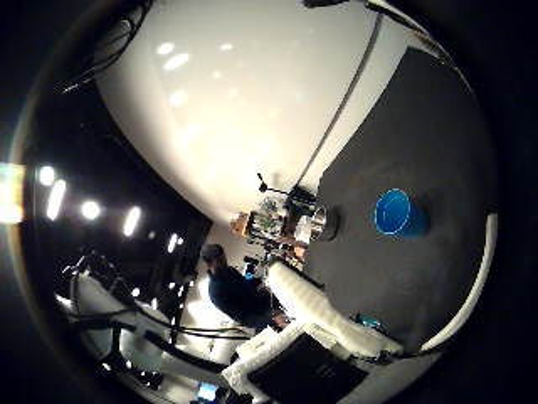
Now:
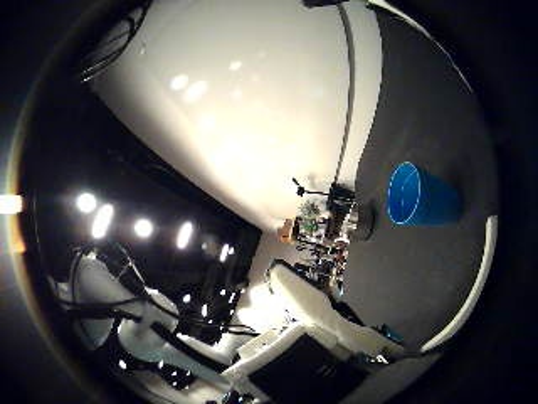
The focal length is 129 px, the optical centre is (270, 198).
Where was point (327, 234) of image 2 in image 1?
[282, 232]
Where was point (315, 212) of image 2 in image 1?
[272, 209]
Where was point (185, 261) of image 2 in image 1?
[132, 250]
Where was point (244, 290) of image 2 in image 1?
[193, 283]
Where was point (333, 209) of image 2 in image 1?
[290, 208]
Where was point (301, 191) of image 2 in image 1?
[264, 187]
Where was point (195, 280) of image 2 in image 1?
[143, 271]
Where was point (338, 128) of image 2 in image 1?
[315, 136]
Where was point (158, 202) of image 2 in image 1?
[108, 180]
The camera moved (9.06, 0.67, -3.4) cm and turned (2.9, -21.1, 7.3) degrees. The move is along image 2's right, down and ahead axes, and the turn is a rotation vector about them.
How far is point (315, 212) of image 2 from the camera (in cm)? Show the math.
Same point in image 1: (272, 209)
Lens distortion: small
Without the rotation = (272, 209) rotated by (-2.9, 21.1, -7.3) degrees = (324, 213)
Shift in x = 324 - 315 = 9 px, too small to triangulate
Depth ≈ 166.3 cm
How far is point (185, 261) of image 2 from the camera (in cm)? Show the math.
Same point in image 1: (132, 250)
Lens distortion: too large to triangulate
Depth ≈ 294.5 cm
